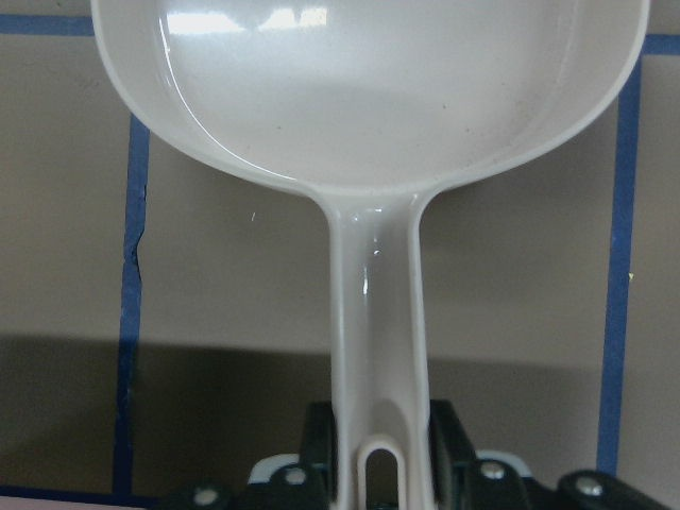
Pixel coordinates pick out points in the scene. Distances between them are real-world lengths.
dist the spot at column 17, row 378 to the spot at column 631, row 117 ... 332 mm.
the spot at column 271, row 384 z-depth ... 246 mm.
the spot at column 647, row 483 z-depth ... 238 mm.
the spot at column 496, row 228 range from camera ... 240 mm.
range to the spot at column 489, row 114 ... 222 mm.
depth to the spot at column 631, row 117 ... 237 mm.
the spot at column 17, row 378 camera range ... 252 mm.
